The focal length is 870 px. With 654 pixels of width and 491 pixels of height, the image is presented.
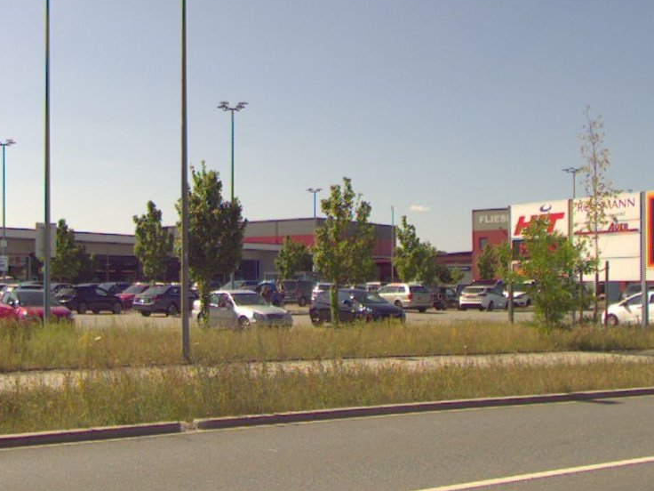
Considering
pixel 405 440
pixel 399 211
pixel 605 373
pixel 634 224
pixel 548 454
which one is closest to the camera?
pixel 548 454

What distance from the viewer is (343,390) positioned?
1209 centimetres

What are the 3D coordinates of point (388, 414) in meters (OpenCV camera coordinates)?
(0.73, 1.99, 10.92)

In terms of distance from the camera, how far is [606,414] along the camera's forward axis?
11000 mm

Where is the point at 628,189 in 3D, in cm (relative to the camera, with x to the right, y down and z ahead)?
(972, -171, 3088)

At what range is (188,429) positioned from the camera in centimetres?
935

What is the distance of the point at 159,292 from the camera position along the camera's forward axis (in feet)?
133

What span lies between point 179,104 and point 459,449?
33.4 ft

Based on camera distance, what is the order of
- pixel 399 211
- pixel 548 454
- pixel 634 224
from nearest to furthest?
pixel 548 454, pixel 634 224, pixel 399 211

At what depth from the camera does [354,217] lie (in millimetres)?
28308

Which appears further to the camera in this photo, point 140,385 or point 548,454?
point 140,385

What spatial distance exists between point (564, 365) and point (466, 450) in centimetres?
938

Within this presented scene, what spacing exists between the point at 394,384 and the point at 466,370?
1753 mm

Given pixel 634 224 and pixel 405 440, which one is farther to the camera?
pixel 634 224

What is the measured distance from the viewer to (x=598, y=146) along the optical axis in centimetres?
2668

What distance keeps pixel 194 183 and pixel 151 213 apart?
2216 cm

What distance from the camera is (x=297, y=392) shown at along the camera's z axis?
12.0 m

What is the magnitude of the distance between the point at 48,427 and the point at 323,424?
3.00 meters

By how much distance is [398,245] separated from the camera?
203 ft

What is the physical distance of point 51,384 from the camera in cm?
1166

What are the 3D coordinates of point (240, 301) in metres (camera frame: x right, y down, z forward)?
(-2.97, 1.82, 29.51)

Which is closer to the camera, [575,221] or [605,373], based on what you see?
[605,373]

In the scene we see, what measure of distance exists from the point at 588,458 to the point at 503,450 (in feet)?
2.40
